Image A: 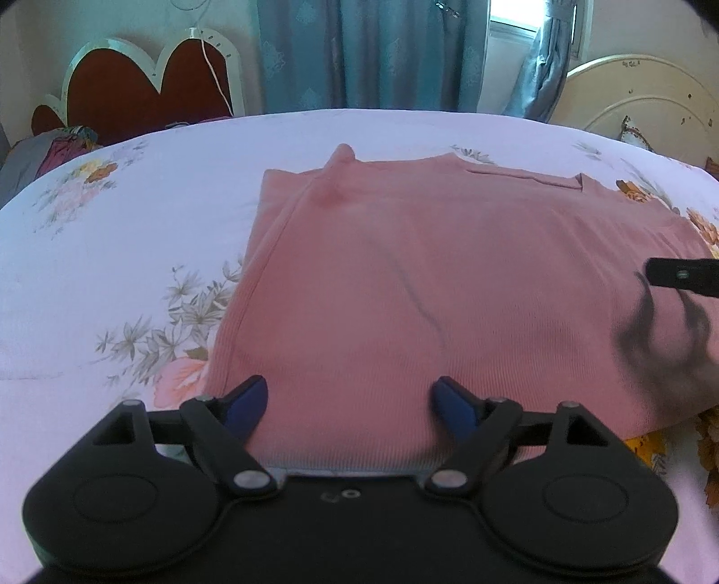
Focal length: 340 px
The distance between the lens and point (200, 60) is 100.9 centimetres.
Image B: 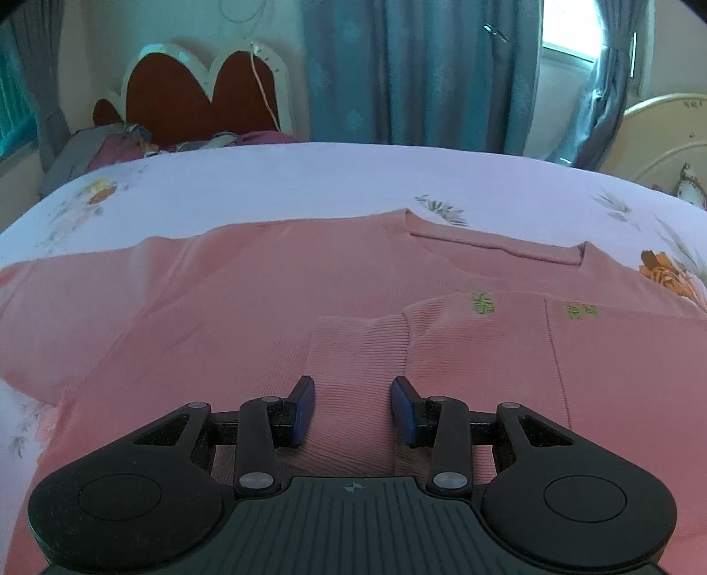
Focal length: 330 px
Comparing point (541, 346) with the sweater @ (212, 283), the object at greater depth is the sweater @ (212, 283).
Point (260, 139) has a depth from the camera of 125.8 centimetres.
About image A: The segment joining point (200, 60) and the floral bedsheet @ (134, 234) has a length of 128.5 centimetres.
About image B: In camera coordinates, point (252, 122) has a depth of 127.0 centimetres.
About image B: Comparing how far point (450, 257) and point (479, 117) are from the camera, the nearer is point (450, 257).
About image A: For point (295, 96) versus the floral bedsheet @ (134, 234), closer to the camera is the floral bedsheet @ (134, 234).
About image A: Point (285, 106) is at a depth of 116.1 centimetres.
